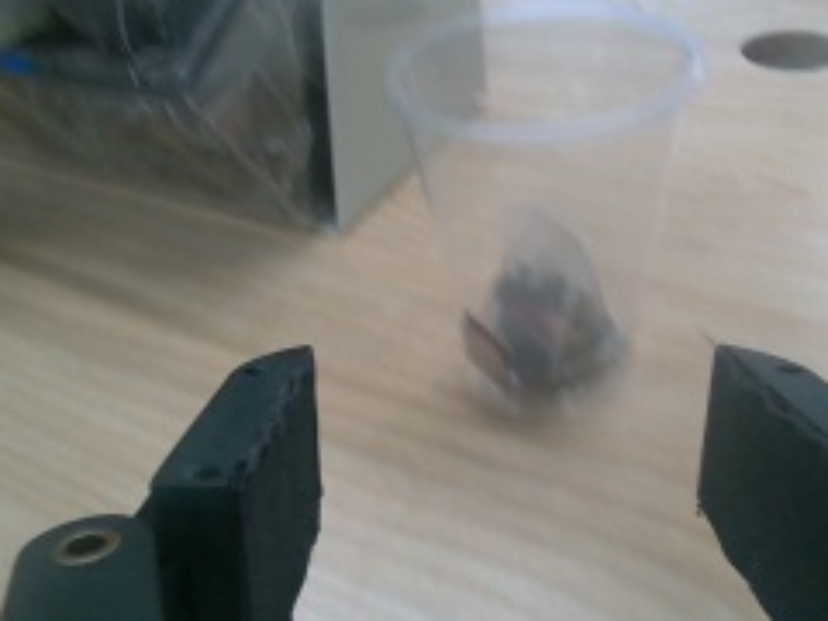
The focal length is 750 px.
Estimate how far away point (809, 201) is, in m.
0.277
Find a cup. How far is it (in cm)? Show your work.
Position in the image: (536, 91)
Edges: (523, 7), (626, 347)
Size in the image = sqrt((626 - 523)^2 + (347 - 7)^2) = 355 px
True size ≈ 9.4 cm
Depth = focal length * true size / size in the image = 750 * 9.4 / 355 = 19.9 cm
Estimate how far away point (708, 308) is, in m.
0.241
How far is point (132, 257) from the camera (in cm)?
30.2
